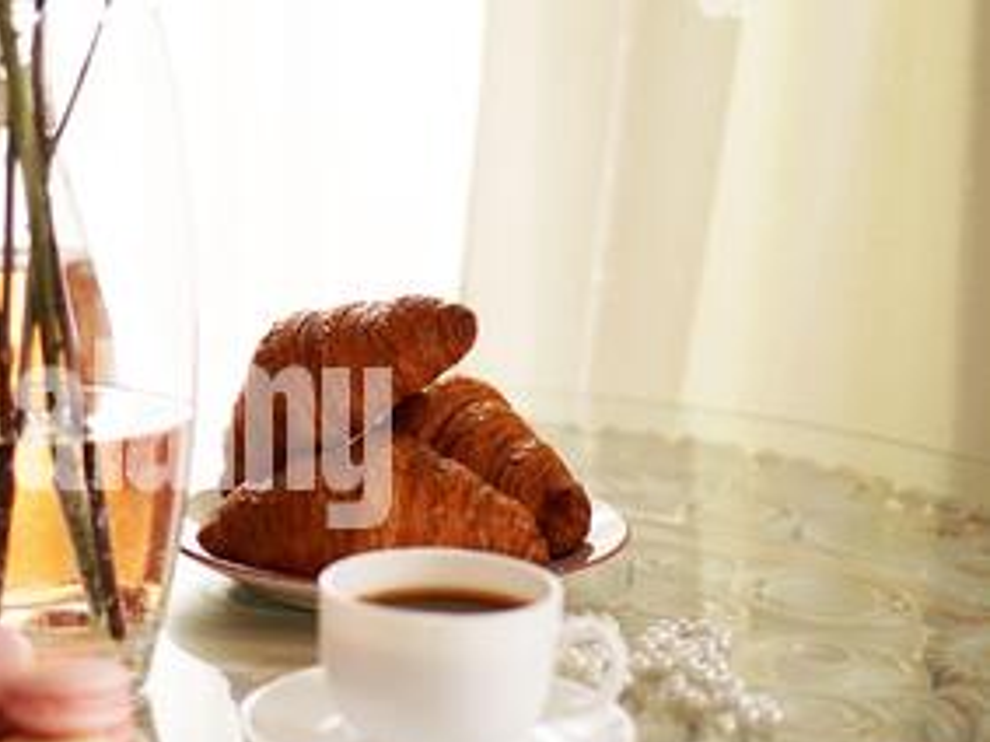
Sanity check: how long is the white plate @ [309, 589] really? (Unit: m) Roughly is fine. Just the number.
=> 0.2
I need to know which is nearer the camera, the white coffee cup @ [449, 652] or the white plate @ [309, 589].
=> white coffee cup
